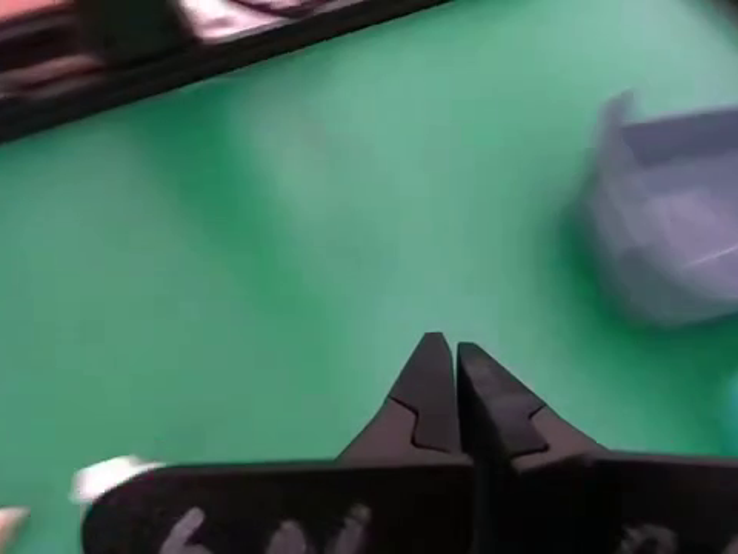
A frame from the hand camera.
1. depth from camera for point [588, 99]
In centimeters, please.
28.2 centimeters.
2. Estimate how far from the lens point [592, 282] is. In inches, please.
9.1 inches.
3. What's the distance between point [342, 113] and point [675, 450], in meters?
0.231 meters.
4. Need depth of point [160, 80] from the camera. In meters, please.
0.287 meters.
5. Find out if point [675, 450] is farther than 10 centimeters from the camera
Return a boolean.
True
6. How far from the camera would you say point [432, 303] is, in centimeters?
22.9 centimeters.
